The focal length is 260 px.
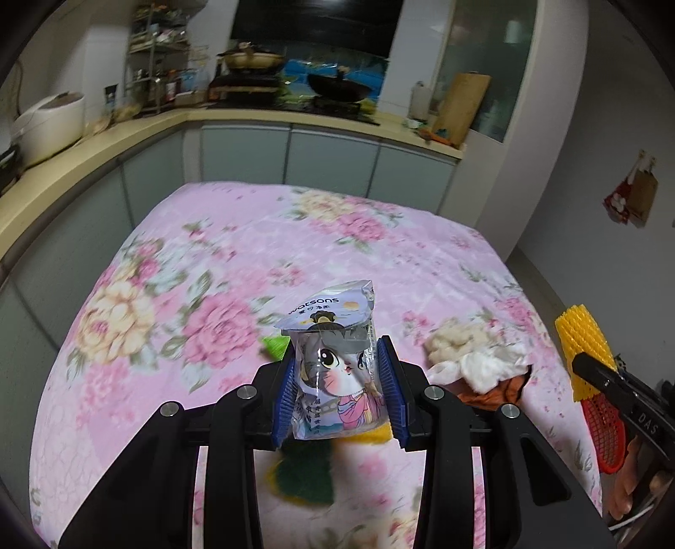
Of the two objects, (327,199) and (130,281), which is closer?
(130,281)

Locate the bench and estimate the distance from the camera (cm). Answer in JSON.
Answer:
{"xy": [202, 252], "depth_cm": 29.5}

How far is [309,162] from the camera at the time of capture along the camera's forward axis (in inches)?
38.25

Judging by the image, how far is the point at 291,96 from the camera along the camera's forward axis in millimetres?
1182

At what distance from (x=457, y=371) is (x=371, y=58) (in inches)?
62.73

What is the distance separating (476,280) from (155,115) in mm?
1229

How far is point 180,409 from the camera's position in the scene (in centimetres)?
6.2

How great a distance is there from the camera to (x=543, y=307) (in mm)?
1588

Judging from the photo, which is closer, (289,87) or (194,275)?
(194,275)

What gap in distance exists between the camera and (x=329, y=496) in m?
0.140

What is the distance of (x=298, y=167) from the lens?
97.9 centimetres

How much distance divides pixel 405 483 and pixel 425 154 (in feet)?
3.739

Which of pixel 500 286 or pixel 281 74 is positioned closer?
pixel 500 286

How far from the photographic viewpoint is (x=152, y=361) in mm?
186

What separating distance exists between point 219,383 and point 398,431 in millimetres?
175

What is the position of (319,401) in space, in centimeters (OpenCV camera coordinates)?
(-0.6, 4.5, 9.0)

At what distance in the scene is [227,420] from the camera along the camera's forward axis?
2.38 inches

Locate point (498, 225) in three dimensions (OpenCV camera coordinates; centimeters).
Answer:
(69.3, -23.7, 94.7)
